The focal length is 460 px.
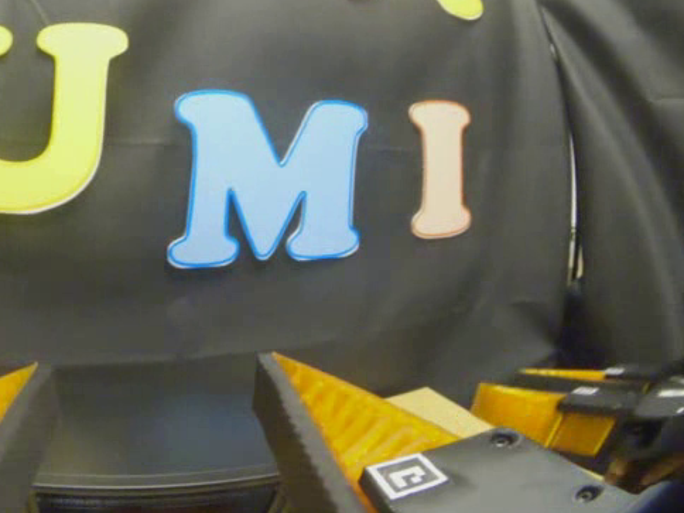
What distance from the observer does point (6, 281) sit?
0.531m

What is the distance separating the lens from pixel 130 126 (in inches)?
23.25

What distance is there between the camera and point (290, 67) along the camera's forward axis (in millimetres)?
716

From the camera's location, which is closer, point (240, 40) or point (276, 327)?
point (240, 40)

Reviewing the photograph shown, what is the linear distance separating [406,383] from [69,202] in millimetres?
867

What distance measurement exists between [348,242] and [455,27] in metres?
0.614

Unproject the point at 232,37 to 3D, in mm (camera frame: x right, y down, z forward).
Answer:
(-159, -407, 650)

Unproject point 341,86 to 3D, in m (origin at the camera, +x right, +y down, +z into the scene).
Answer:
(0.014, -0.341, 0.778)

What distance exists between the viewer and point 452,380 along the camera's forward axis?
1.135 meters

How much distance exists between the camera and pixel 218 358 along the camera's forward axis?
0.759 meters

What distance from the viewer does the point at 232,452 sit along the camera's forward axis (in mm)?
455

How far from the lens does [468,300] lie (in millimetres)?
1086

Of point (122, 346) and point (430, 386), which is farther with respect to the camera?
point (430, 386)

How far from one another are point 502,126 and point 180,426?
953 mm

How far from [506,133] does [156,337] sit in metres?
0.901

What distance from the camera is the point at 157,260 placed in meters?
0.659

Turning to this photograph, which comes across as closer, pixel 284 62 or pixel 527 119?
pixel 284 62

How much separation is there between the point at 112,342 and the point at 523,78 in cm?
108.0

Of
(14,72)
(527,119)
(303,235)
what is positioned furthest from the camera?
(527,119)

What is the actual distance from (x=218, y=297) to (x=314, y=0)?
62.3 centimetres

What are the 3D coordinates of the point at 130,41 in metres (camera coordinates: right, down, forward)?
(-0.307, -0.377, 0.565)

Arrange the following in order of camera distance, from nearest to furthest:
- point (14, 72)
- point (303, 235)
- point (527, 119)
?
point (14, 72) < point (303, 235) < point (527, 119)

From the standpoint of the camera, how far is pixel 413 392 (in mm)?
1043
